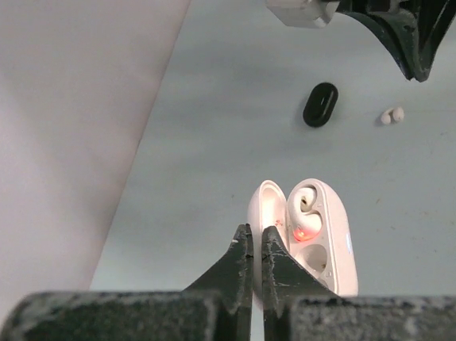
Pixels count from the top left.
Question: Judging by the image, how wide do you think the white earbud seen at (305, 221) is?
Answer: Somewhere near 1.3 cm.

